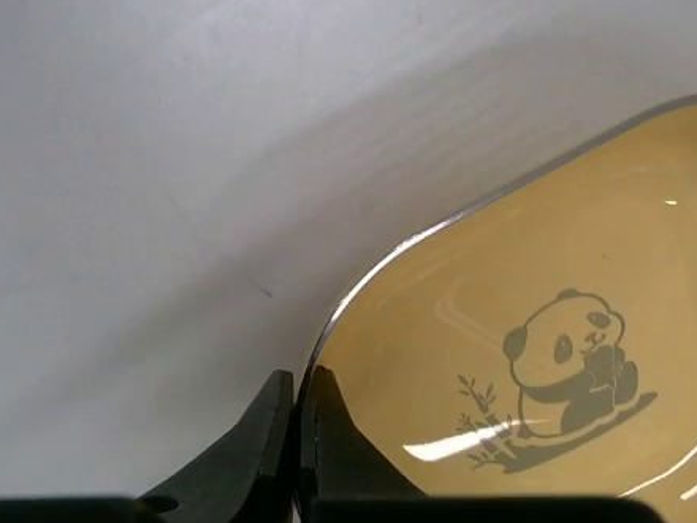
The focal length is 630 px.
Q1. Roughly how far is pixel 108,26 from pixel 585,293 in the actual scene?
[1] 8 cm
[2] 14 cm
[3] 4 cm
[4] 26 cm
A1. [2]

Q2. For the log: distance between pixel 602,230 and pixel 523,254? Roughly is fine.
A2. 2 cm

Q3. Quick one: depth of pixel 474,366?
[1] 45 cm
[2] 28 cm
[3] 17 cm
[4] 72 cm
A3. [3]

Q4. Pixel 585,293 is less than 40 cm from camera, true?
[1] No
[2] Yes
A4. [2]

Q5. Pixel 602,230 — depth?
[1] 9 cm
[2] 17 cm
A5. [2]

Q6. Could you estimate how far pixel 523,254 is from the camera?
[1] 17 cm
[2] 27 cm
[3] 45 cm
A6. [1]

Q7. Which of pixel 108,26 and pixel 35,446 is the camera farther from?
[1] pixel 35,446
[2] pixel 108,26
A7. [1]

